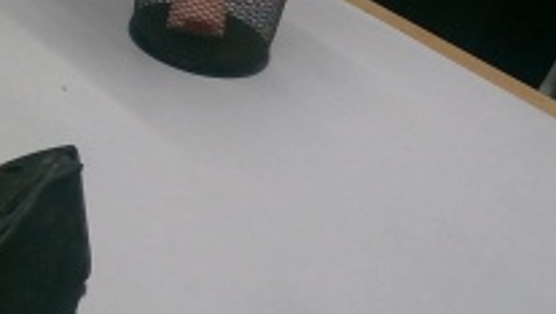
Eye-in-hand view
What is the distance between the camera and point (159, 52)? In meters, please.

About 0.312 meters.

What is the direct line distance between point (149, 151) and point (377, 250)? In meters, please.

About 0.103 meters.

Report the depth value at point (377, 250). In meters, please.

About 0.237 meters.

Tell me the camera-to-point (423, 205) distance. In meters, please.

About 0.273 meters.

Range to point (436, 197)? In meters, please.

About 0.282 meters.

